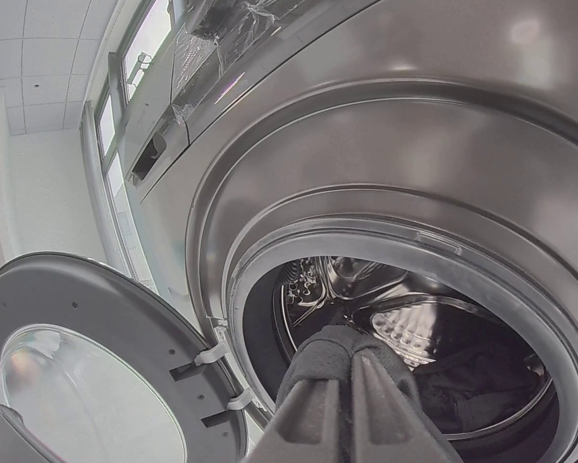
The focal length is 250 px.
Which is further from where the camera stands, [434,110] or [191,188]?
[191,188]

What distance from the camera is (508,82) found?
6.0 cm

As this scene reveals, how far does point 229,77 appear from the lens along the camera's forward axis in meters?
0.15

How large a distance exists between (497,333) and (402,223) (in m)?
0.40

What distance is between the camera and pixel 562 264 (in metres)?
0.07

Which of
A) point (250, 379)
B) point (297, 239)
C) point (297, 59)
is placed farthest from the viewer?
point (250, 379)

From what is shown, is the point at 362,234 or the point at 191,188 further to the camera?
the point at 191,188

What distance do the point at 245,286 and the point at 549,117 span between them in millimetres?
228

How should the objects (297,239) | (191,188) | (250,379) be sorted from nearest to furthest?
(297,239), (191,188), (250,379)

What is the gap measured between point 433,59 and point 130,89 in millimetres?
2795

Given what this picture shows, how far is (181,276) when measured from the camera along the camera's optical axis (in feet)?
1.01

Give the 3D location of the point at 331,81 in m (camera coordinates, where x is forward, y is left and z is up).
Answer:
(0.109, -0.019, 0.073)

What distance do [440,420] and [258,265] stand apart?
331mm

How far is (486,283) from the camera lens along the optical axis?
90 mm

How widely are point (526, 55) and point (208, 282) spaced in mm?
308

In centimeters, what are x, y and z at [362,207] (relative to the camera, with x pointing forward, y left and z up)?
(12.9, -3.9, 1.2)

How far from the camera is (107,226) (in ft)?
9.76

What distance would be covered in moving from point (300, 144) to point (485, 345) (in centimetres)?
41.5

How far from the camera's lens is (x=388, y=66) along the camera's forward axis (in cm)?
8.9

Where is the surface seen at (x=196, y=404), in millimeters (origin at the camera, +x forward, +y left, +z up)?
(278, 122, -212)

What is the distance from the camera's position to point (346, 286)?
20.54 inches

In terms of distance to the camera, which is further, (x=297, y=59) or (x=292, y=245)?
(x=292, y=245)

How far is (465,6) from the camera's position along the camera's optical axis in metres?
0.06
